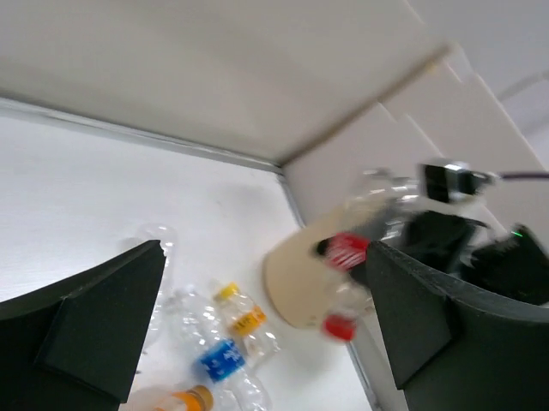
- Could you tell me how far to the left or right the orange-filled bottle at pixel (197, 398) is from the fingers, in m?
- 0.100 m left
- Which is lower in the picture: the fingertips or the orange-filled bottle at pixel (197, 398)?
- the orange-filled bottle at pixel (197, 398)
